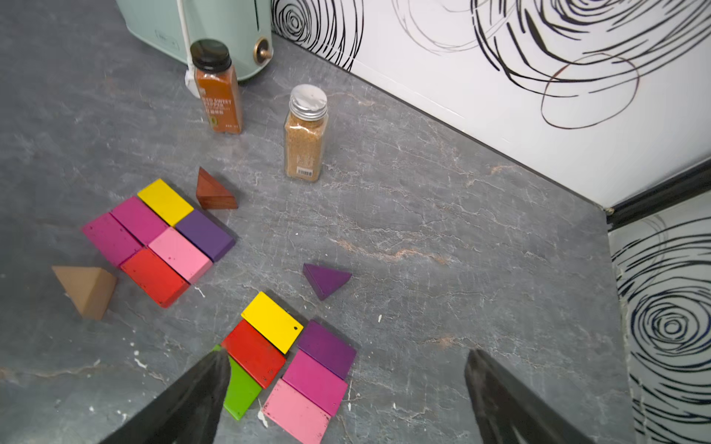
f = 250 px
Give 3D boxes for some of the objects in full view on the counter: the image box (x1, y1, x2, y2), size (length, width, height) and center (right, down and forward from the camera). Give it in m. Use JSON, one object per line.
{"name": "brown triangular block", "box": [52, 266, 117, 320], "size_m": [0.053, 0.030, 0.030], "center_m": [-0.255, 0.059, 0.236]}
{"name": "glass spice jar", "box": [284, 84, 328, 182], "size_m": [0.049, 0.045, 0.115], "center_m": [-0.065, -0.095, 0.322]}
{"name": "brown triangular block", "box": [196, 167, 238, 209], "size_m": [0.054, 0.029, 0.030], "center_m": [-0.178, -0.028, 0.305]}

